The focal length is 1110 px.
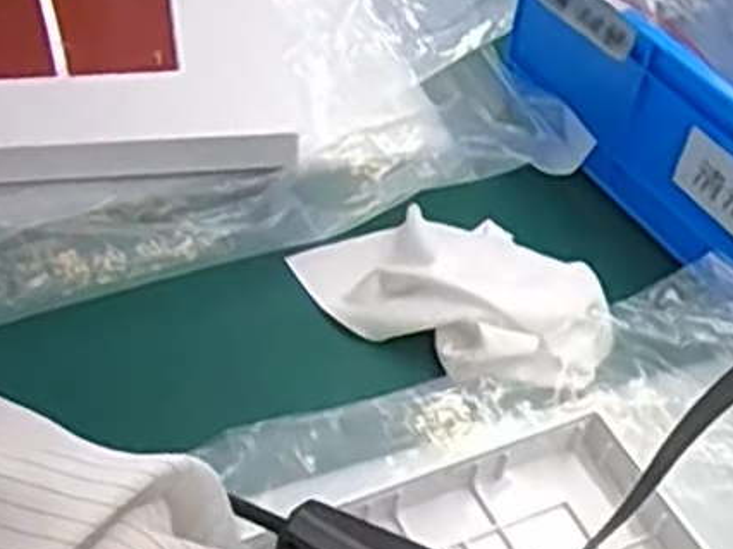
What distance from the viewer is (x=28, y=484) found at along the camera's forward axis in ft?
0.838

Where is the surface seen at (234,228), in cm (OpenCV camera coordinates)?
(-5.6, -2.0, 46.9)

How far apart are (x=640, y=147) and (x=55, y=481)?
1.049 feet

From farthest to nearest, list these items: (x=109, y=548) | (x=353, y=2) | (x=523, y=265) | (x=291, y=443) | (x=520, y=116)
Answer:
(x=353, y=2) → (x=520, y=116) → (x=523, y=265) → (x=291, y=443) → (x=109, y=548)

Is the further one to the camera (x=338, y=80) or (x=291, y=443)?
(x=338, y=80)

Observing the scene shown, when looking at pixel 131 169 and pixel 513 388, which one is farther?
pixel 131 169

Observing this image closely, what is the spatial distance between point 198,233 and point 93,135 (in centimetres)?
6.1

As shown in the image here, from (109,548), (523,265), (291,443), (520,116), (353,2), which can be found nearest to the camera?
(109,548)

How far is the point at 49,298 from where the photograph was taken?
1.459 ft

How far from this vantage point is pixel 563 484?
399 mm

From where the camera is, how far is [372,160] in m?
0.501

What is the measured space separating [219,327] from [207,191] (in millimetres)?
61

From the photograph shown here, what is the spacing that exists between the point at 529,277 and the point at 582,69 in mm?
118

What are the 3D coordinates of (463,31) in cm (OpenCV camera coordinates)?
(4.9, -12.4, 57.5)

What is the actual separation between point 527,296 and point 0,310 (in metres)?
0.206

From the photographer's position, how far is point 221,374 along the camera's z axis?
1.518 ft

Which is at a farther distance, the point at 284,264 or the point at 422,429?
the point at 284,264

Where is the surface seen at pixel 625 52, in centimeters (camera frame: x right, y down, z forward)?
(11.0, -9.4, 48.3)

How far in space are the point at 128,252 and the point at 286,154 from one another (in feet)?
0.269

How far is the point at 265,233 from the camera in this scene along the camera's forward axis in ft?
1.524

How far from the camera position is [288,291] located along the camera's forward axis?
46.9cm

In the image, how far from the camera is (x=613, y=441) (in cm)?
39.2

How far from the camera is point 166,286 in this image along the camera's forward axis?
459 millimetres
